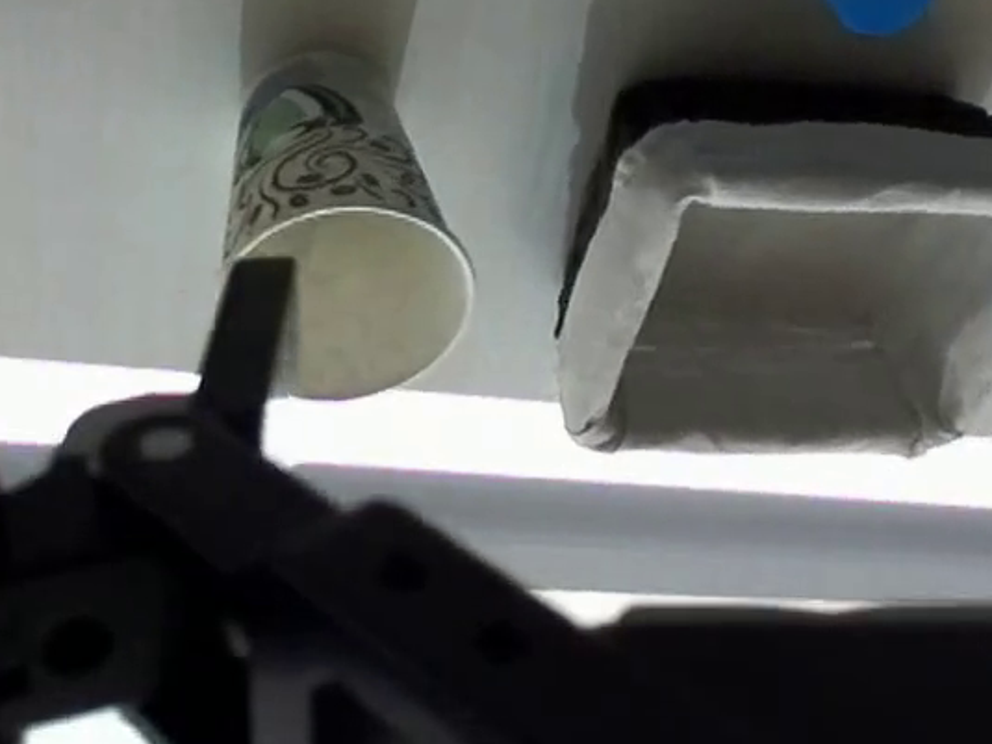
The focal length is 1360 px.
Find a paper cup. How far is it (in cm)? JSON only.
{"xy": [330, 206], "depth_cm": 42.4}
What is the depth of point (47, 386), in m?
0.609
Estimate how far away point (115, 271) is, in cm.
57.4
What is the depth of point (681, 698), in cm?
7.7
